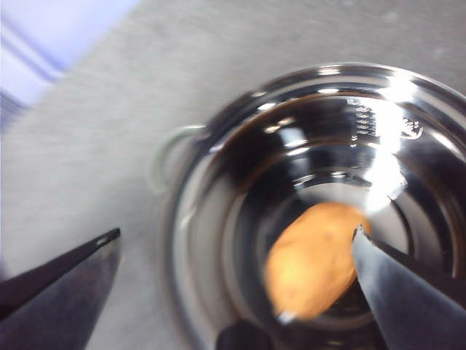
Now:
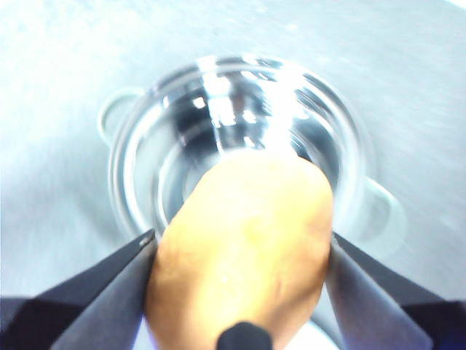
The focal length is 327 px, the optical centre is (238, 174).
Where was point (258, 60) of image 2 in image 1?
[340, 71]
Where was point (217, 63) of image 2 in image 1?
[281, 82]
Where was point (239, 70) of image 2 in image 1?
[315, 87]
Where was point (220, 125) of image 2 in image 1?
[296, 159]
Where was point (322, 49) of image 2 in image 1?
[438, 39]
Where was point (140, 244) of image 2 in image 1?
on the gripper
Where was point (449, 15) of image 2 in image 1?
out of view
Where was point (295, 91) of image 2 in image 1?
[401, 108]
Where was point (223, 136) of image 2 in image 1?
[299, 172]
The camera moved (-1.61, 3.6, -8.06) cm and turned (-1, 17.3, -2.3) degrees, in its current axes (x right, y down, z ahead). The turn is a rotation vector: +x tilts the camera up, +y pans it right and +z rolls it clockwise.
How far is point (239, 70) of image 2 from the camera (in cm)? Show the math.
Match in image 1: (315, 87)
Lens distortion: small
With the camera's turn undone = (315, 87) rotated by (1, -17.3, 2.3) degrees = (218, 84)
Parallax in x = 218 − 239 = -21 px
Pixels from centre = 218 − 238 = -20 px
Depth = (focal length × move right − pixels from centre × move ahead) ÷ parallax = (327 × (-1.61) − (-20) × (-8.06)) ÷ (-21) = (-526.47 − 161.2) ÷ (-21) = -687.67 ÷ (-21) = 32.7 cm
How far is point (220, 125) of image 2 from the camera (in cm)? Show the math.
Match in image 1: (296, 159)
Lens distortion: small
With the camera's turn undone = (296, 159) rotated by (1, -17.3, 2.3) degrees = (197, 154)
Parallax in y = 154 − 125 = 29 px
Pixels from centre = 154 − 174 = -20 px
Depth = (focal length × move down − pixels from centre × move ahead) ÷ parallax = (327 × 3.6 − (-20) × (-8.06)) ÷ 29 = (1177.2 − 161.2) ÷ 29 = 1016 ÷ 29 = 35.0 cm
